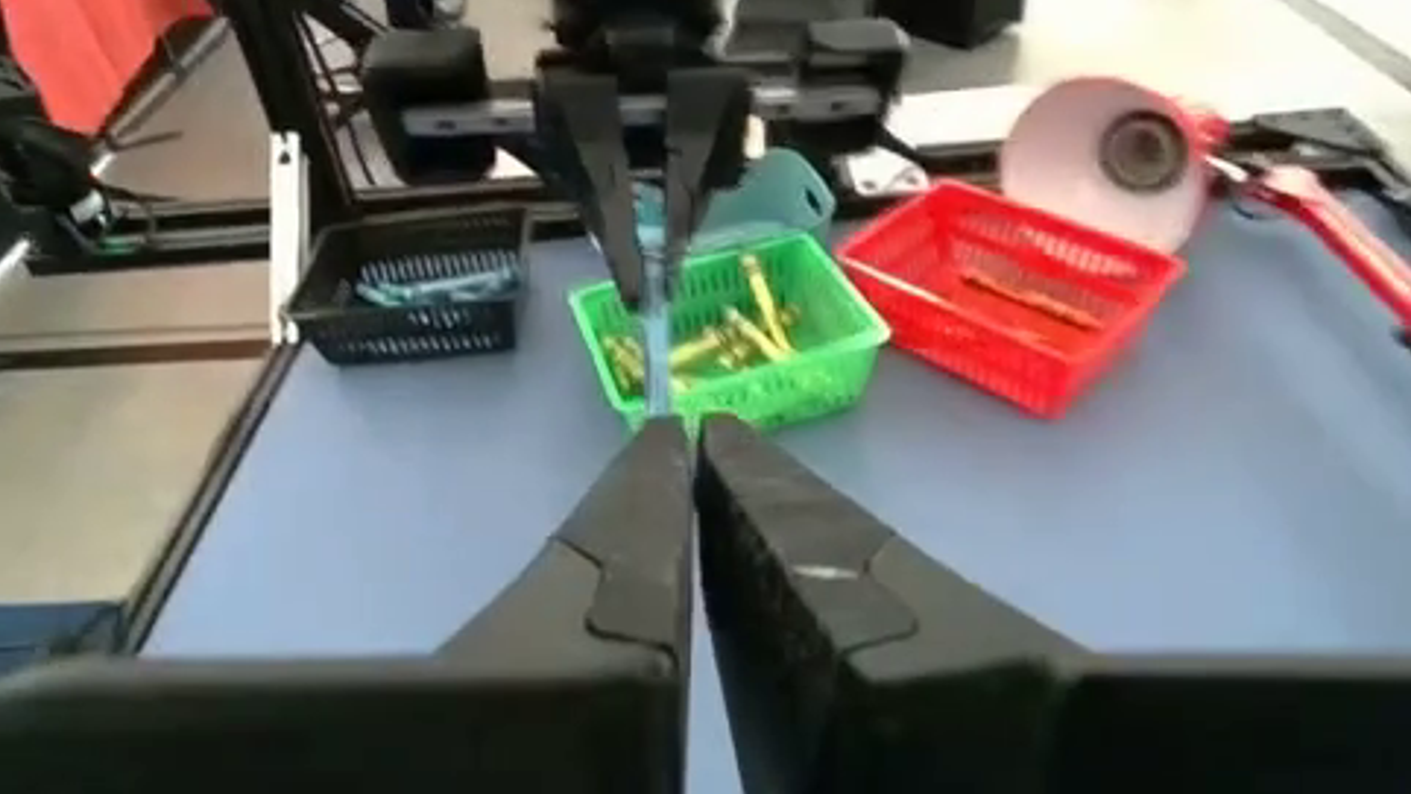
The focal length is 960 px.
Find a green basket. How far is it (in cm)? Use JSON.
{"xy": [783, 391], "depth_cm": 50.8}
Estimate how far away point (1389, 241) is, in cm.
56.4
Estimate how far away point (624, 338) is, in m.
0.583
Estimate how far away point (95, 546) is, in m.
1.656
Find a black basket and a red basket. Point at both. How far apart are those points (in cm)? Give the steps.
Black basket: pixel (399, 250), depth ≈ 69.3 cm
Red basket: pixel (1017, 297), depth ≈ 58.2 cm
Difference in the image plane ≈ 40.1 cm
Depth difference = 69.3 − 58.2 = 11.1 cm
Straight-line distance = √(difference in the image plane² + depth difference²) = √(40.1² + 11.1²) = 41.6 cm
